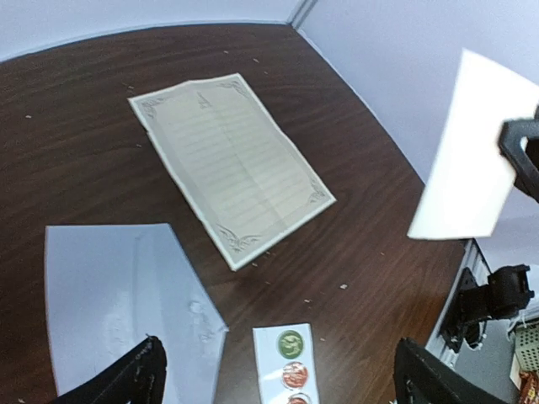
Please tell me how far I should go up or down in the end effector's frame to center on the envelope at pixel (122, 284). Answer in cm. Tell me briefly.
It's 7.1 cm down.
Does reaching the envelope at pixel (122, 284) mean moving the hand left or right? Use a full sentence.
In the photo, the envelope at pixel (122, 284) is found to the left of the gripper.
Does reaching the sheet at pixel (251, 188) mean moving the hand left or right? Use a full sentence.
In the photo, the sheet at pixel (251, 188) is found to the left of the gripper.
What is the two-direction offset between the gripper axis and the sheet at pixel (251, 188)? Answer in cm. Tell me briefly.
Move 3.5 cm left and 3.1 cm down.
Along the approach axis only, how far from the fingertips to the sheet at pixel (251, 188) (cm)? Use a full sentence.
The axial distance from the jaws to the sheet at pixel (251, 188) is 26.1 cm.
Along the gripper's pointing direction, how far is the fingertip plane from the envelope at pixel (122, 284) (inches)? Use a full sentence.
Projected onto the approach axis, the distance from the fingertips to the envelope at pixel (122, 284) comes to 4.7 in.
